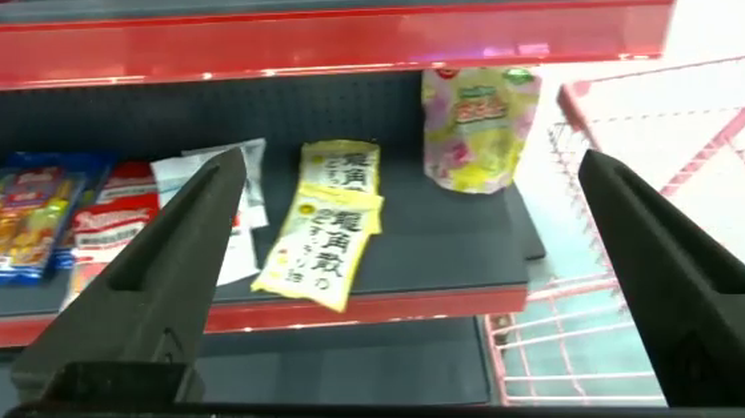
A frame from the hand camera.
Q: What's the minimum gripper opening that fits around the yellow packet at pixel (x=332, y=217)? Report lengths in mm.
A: Around 123 mm across.
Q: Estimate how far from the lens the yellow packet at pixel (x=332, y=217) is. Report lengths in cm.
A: I'd say 65.4 cm.
